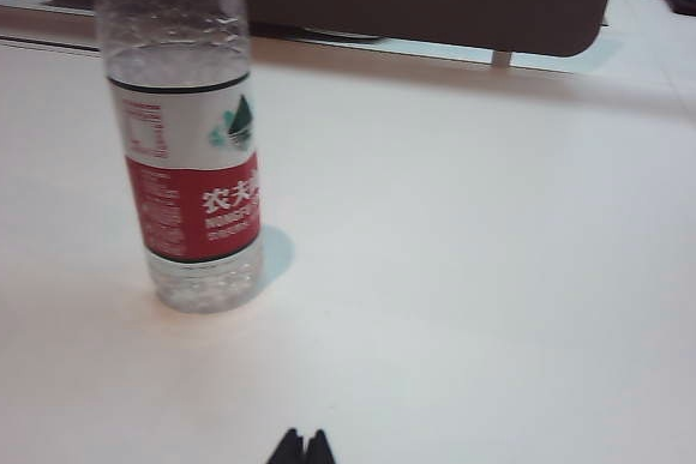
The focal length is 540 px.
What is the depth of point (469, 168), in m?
0.459
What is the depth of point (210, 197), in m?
0.263
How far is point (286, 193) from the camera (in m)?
0.412
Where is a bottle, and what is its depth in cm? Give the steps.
Position in the image: (173, 28)
Edges: (123, 136), (251, 127)
Span in pixels = sqrt((251 - 123)**2 + (136 - 127)**2) = 128 px
True span ~ 5.7 cm
Depth = focal length * true span / span in pixels = 540 * 5.7 / 128 = 24.0 cm
